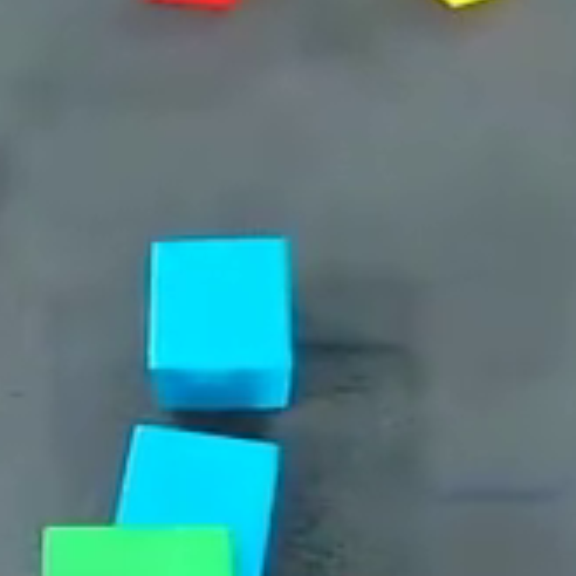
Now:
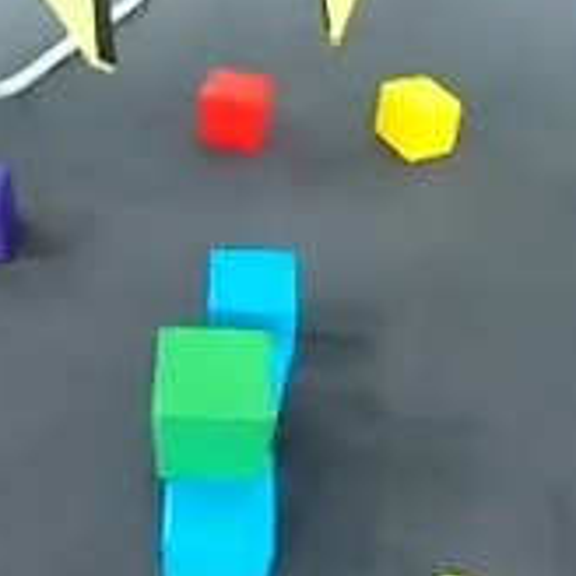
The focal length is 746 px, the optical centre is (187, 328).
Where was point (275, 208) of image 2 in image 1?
[263, 104]
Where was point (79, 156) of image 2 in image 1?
out of view
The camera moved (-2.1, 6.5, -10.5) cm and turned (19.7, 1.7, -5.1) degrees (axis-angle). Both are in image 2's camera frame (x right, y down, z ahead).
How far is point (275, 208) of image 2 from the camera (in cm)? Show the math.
Match in image 1: (263, 104)
Lens distortion: too large to triangulate
Depth ~ 33.2 cm
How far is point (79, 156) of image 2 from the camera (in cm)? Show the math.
Match in image 1: out of view, so can't triangulate
Depth ~ 36.1 cm
